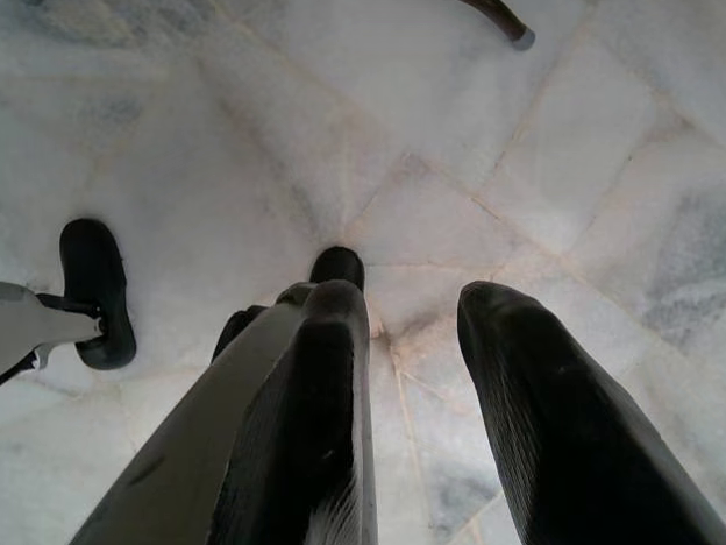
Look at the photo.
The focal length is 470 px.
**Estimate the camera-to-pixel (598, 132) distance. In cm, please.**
60.9

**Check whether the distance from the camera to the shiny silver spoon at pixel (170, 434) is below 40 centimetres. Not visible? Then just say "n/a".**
n/a

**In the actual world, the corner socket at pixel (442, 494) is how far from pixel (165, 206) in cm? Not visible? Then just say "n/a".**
n/a

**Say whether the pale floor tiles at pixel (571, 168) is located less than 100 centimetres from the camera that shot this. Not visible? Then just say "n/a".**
yes

